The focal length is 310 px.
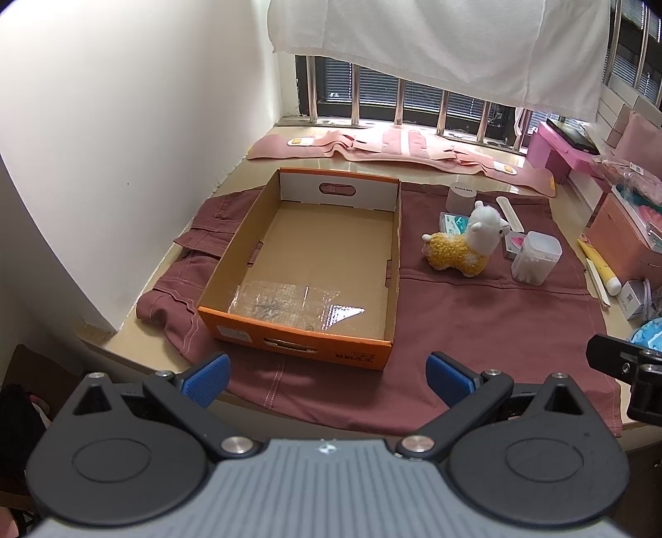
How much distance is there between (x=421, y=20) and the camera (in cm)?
53.8

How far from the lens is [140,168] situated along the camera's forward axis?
0.405m

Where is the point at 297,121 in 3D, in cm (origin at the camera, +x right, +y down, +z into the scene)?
(-9.9, -51.3, 91.1)

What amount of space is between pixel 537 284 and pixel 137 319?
0.655 metres

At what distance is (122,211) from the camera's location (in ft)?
1.263

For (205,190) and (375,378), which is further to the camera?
(205,190)

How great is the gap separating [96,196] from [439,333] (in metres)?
0.503

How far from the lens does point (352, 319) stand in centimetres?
41.0

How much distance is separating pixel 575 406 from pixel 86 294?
49.2 cm

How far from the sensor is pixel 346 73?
0.835m

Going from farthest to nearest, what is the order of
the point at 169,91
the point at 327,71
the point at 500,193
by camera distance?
the point at 327,71, the point at 500,193, the point at 169,91

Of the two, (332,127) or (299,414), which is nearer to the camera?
(299,414)

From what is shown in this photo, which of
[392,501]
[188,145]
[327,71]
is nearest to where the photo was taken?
[392,501]

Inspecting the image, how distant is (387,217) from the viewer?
21.55 inches

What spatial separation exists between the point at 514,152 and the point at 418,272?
0.681 metres

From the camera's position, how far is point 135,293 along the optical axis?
442mm

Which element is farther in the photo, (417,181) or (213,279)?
(417,181)

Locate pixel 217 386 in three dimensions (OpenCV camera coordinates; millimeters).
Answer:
(-47, 46, 122)

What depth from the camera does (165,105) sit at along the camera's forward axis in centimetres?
41.6

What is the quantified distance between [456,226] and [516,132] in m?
0.512

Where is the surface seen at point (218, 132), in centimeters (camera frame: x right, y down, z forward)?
(-24.7, -32.9, 61.1)

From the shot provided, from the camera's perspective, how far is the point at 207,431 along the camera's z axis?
0.210ft

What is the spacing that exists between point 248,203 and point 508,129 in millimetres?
851
